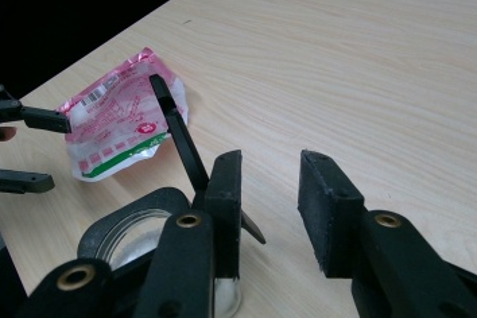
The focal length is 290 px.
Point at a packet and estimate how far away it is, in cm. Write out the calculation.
Position in the image: (119, 124)
Edge pixels: (69, 156), (179, 80)
Span in pixels = √((179 − 69)² + (156 − 80)²) = 134 px
True span ≈ 15.1 cm
Distance from the camera = focal length × true span ÷ span in pixels = 290 × 15.1 ÷ 134 = 32.7 cm
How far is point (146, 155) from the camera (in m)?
0.272
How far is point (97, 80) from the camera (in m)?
0.412
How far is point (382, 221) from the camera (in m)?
0.071
